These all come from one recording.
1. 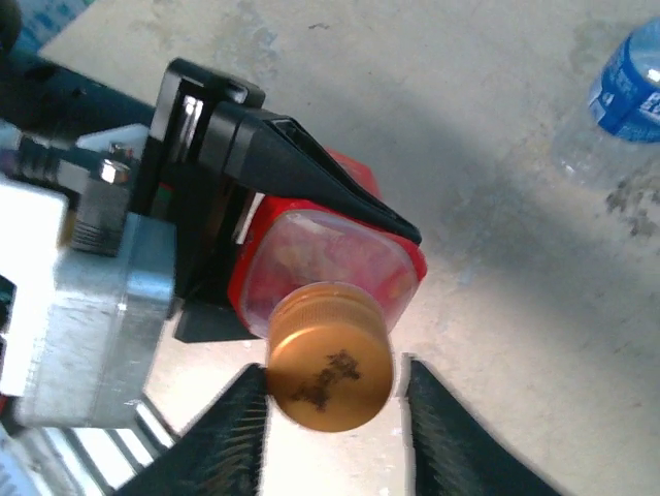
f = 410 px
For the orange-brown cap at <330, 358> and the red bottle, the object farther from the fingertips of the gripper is the red bottle.
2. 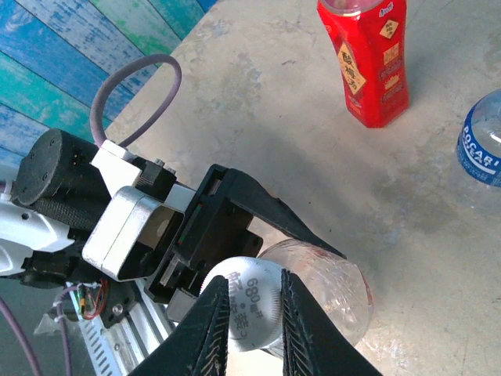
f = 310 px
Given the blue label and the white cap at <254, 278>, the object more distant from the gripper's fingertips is the blue label.
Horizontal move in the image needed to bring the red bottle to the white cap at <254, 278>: left.
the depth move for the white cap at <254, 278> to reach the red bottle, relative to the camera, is farther
